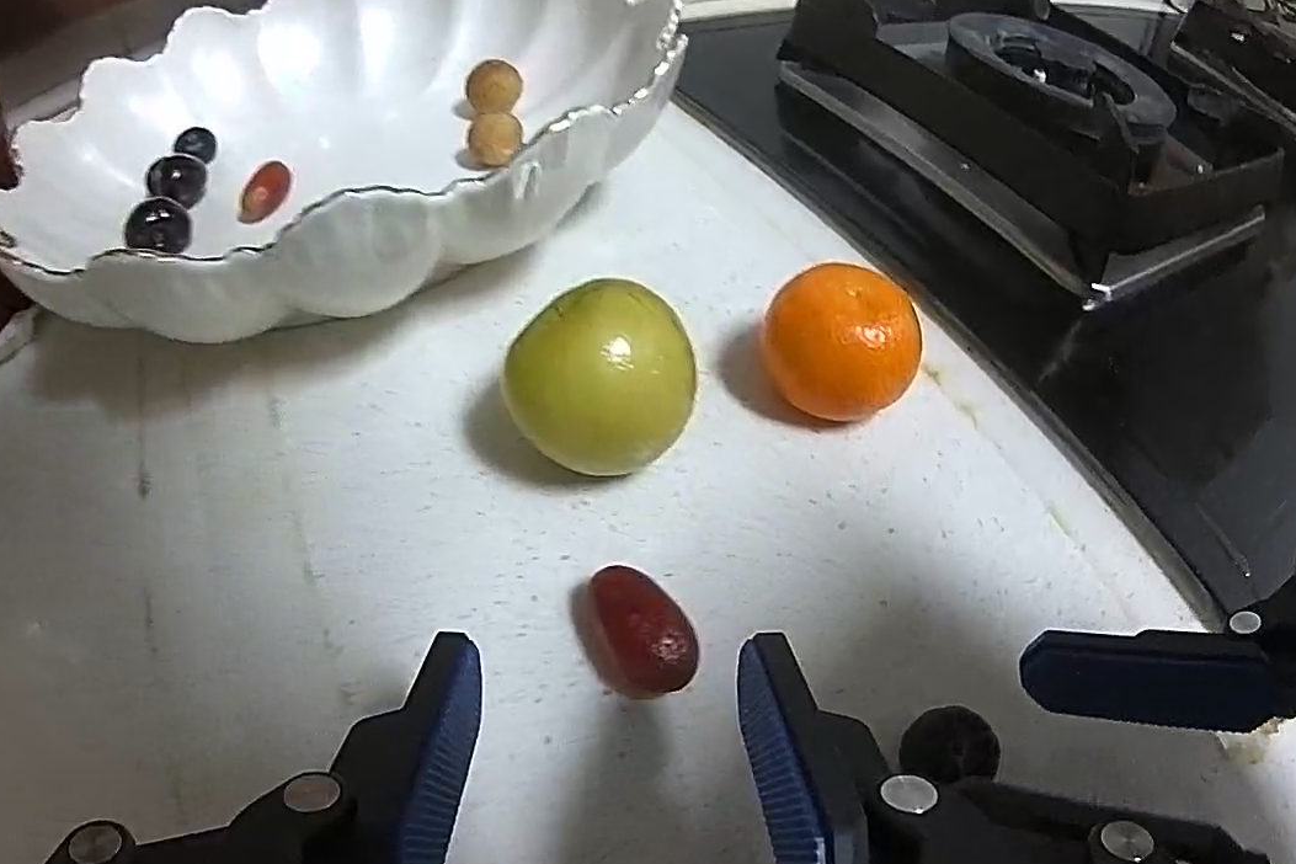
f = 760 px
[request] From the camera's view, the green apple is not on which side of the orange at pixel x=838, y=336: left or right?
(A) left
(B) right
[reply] (B)
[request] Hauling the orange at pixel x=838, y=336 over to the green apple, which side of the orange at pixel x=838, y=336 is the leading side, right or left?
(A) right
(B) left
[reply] (B)
